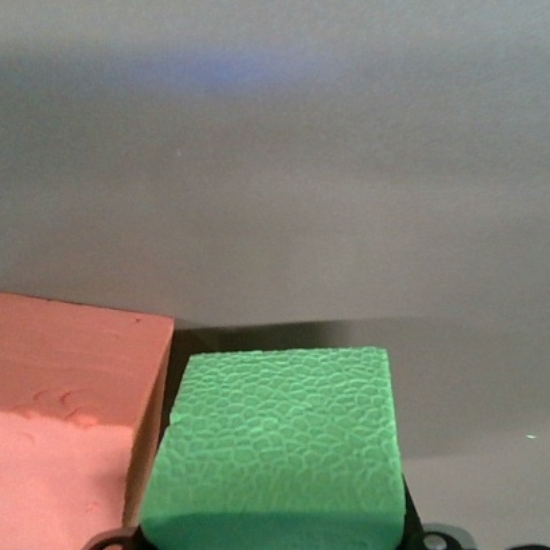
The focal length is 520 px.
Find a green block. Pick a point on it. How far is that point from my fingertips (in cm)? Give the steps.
Where the fingertips would meet: at (288, 493), depth ~ 16.4 cm
Green block: at (275, 495), depth ~ 11.3 cm
Ahead = object depth - fingertip depth = 11.3 - 16.4 = -5.1 cm
Right of the fingertips ~ 0.1 cm
Down from the fingertips ~ -1.8 cm
Straight-line distance = sqrt(ahead**2 + right**2 + down**2) = sqrt((-5.1)**2 + 0.1**2 + (-1.8)**2) = 5.4 cm
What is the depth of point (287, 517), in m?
0.11
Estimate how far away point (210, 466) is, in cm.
12.0
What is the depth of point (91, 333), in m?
0.16
